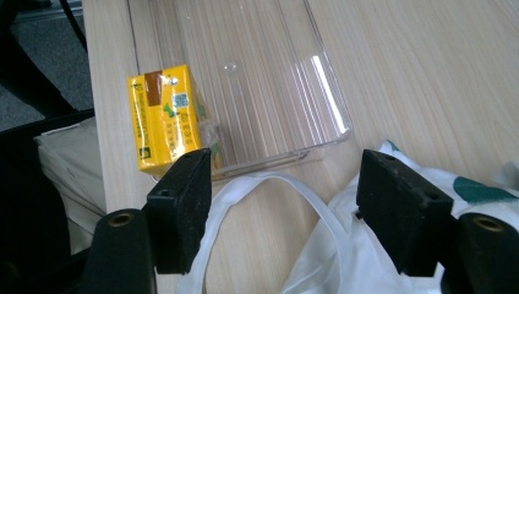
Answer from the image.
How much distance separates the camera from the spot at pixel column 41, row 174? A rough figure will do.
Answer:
0.34 metres.
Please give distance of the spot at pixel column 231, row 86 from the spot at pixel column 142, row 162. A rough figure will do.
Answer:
0.16 metres.
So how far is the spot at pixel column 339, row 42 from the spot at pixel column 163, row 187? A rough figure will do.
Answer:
0.30 metres.
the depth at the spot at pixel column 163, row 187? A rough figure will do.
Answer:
0.07 metres.
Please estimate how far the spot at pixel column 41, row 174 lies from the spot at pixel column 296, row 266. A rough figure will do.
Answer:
0.34 metres.
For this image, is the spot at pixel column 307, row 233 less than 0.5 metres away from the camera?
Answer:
Yes.
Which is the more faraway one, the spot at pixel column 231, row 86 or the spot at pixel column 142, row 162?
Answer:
The spot at pixel column 231, row 86.
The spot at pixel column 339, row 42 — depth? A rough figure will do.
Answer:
0.31 metres.
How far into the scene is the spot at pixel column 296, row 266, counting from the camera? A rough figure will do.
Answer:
0.22 metres.
